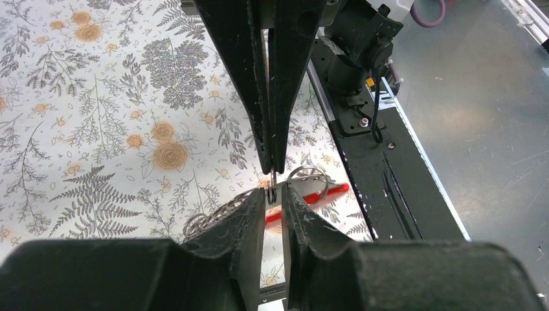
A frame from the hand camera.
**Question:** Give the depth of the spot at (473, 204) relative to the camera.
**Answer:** approx. 39.4 centimeters

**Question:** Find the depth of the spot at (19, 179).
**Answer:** approx. 34.6 centimeters

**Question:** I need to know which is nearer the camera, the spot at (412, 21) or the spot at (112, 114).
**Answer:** the spot at (112, 114)

